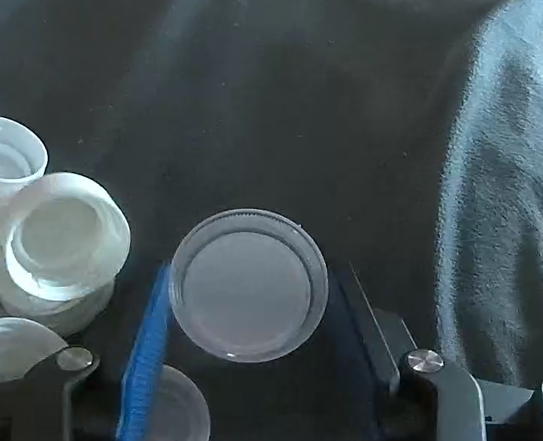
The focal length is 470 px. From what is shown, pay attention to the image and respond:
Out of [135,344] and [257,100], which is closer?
[135,344]

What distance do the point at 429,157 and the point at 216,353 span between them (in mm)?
90

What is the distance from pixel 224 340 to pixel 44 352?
45 millimetres

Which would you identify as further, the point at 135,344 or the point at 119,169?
the point at 119,169

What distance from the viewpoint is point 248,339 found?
11.4 centimetres

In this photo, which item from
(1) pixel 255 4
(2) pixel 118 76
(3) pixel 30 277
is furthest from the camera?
(1) pixel 255 4

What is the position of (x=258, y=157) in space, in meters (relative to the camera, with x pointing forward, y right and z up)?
(0.143, -0.004, 0.019)

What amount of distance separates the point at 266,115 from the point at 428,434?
0.363ft

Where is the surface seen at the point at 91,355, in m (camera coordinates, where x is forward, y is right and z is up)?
(0.083, -0.034, -0.027)

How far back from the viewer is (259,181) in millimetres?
140

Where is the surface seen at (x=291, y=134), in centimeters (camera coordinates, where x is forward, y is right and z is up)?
(14.8, 0.7, 2.7)

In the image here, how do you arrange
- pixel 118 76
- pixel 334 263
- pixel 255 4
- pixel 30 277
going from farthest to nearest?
pixel 255 4 → pixel 118 76 → pixel 334 263 → pixel 30 277

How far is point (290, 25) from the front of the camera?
16.9 cm

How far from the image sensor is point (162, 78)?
0.501 ft

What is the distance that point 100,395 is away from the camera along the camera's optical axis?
0.077 m

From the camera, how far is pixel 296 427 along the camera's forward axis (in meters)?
0.110

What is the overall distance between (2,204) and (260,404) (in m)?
0.084

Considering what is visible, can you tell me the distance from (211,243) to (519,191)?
4.16 inches

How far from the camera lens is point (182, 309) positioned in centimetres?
11.6

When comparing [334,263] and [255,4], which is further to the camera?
[255,4]

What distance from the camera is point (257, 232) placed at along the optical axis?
119mm

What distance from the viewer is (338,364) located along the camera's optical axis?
4.64 inches

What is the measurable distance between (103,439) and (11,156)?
9.2cm
